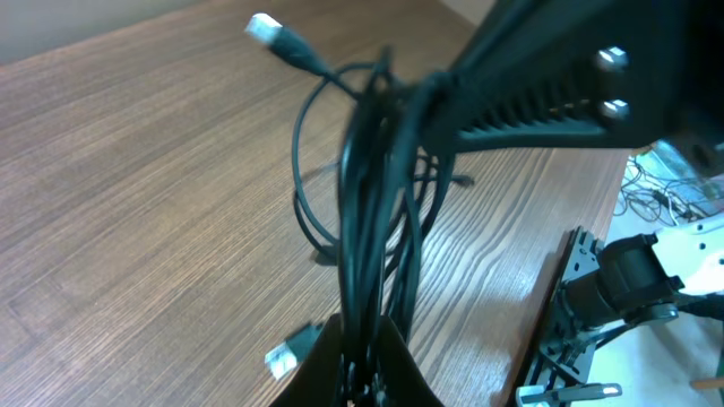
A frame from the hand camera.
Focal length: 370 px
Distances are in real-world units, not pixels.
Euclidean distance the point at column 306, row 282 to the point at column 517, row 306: 285 mm
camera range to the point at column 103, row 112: 464 mm
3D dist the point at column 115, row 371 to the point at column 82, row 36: 474 mm
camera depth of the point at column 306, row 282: 425 mm
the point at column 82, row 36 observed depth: 523 mm
